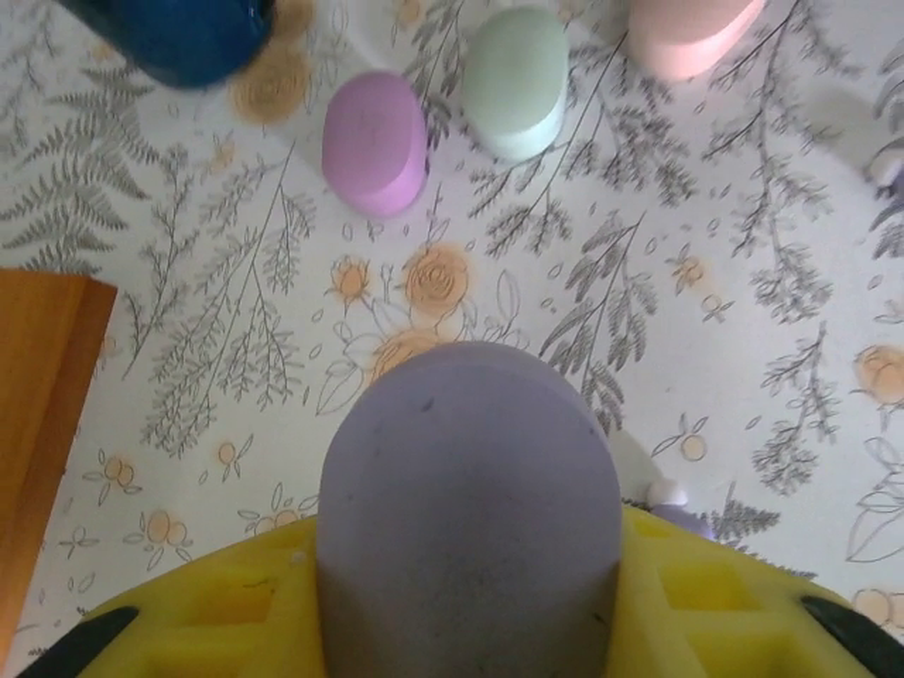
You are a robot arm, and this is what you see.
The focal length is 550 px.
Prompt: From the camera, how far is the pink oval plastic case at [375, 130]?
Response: 22.1 centimeters

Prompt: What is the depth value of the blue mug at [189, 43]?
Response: 25.5 centimeters

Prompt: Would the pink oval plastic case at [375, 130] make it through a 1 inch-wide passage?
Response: nope

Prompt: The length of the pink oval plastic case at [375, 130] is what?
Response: 5.9 centimeters

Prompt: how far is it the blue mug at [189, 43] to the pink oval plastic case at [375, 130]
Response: 11.2 centimeters

